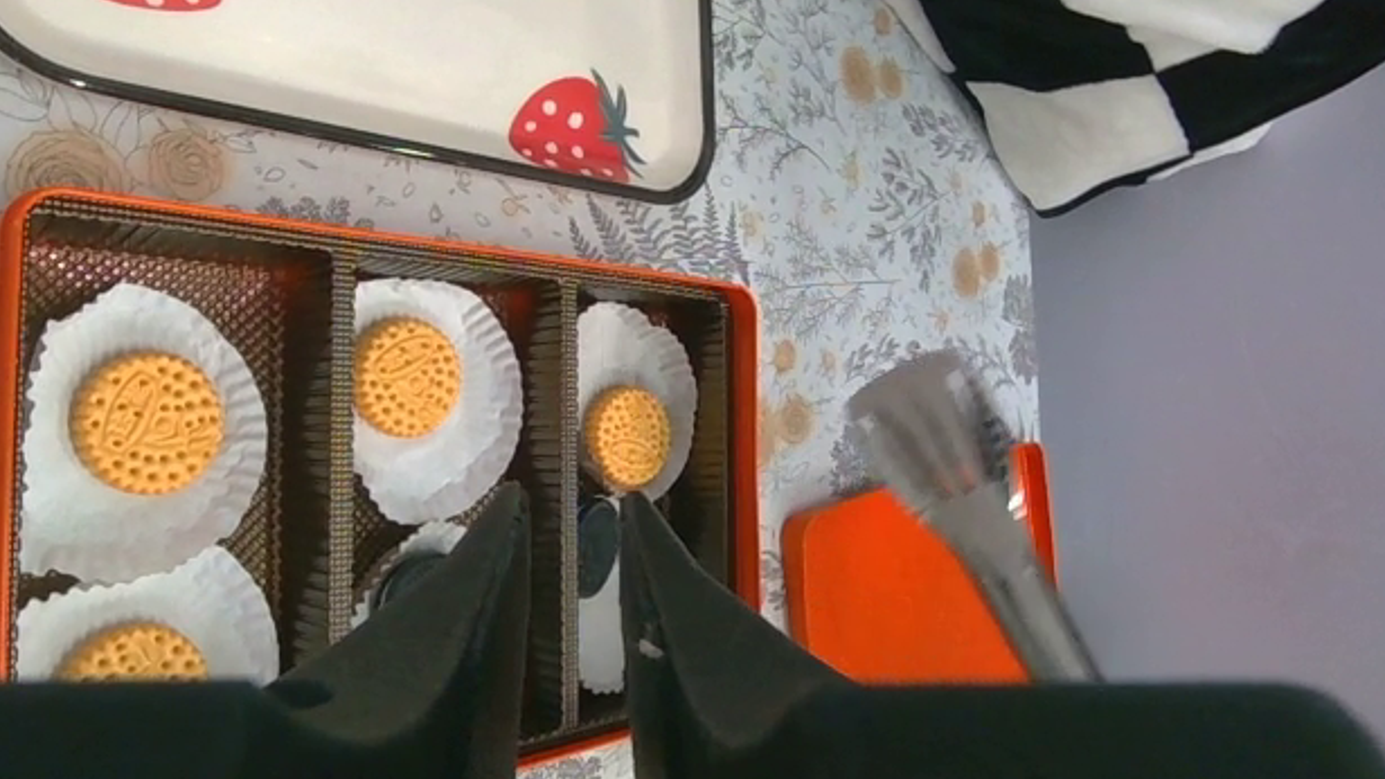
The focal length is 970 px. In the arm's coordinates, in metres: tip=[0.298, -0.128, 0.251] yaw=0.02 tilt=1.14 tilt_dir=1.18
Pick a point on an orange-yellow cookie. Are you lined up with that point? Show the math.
Orange-yellow cookie: pixel (145, 413)
Where the gripper would land if lowered straight down: (127, 487)
Offset right in the picture ≈ 0.003 m
Offset up in the picture ≈ 0.025 m
Picture right, in the arm's axes = (cos(yaw), sin(yaw)) = (cos(0.02), sin(0.02)) = (1.000, 0.020)
Picture up, in the arm's axes = (-sin(yaw), cos(yaw)) = (-0.020, 1.000)
Move = offset right × picture right + offset up × picture up = 0.003 × (1.000, 0.020) + 0.025 × (-0.020, 1.000) = (0.003, 0.025) m
Goal = tip + move = (0.298, -0.128) + (0.003, 0.025) = (0.301, -0.103) m
Length of the move = √(0.003² + 0.025²) = 0.025 m
Lined up (within 0.02 m)? 0.025 ≥ 0.02, so no
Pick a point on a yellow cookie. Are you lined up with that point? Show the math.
Yellow cookie: pixel (138, 649)
Where the gripper would land if lowered straight down: (127, 487)
Offset right in the picture ≈ 0.006 m
Offset up in the picture ≈ -0.053 m
Picture right, in the arm's axes = (cos(yaw), sin(yaw)) = (cos(0.02), sin(0.02)) = (1.000, 0.020)
Picture up, in the arm's axes = (-sin(yaw), cos(yaw)) = (-0.020, 1.000)
Move = offset right × picture right + offset up × picture up = 0.006 × (1.000, 0.020) + (-0.053) × (-0.020, 1.000) = (0.007, -0.053) m
Goal = tip + move = (0.298, -0.128) + (0.007, -0.053) = (0.305, -0.181) m
Length of the move = √(0.007² + (-0.053)²) = 0.053 m
Lined up (within 0.02 m)? 0.053 ≥ 0.02, so no
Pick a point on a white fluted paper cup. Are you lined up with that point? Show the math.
White fluted paper cup: pixel (104, 534)
Where the gripper would land if lowered straight down: (127, 487)
Offset right in the picture ≈ -0.005 m
Offset up in the picture ≈ -0.016 m
Picture right, in the arm's axes = (cos(yaw), sin(yaw)) = (cos(0.02), sin(0.02)) = (1.000, 0.020)
Picture up, in the arm's axes = (-sin(yaw), cos(yaw)) = (-0.020, 1.000)
Move = offset right × picture right + offset up × picture up = -0.005 × (1.000, 0.020) + (-0.016) × (-0.020, 1.000) = (-0.005, -0.016) m
Goal = tip + move = (0.298, -0.128) + (-0.005, -0.016) = (0.293, -0.144) m
Length of the move = √((-0.005)² + (-0.016)²) = 0.017 m
Lined up (within 0.02 m)? 0.017 < 0.02, so yes
